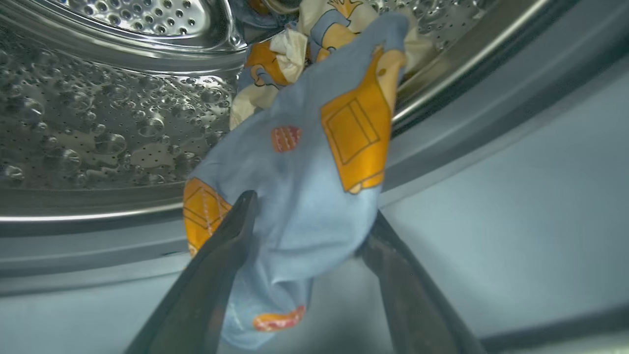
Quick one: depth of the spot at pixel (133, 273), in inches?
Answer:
Looks like 4.6 in.
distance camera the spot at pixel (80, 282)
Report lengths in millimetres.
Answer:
It's about 109 mm away.
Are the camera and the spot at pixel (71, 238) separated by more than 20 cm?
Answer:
No
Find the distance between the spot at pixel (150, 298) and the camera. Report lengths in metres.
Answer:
Looks like 0.117 m.
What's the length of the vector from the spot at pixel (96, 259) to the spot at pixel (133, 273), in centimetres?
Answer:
My estimate is 1.8 cm.
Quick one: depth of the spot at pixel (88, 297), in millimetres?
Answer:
109 mm or so.
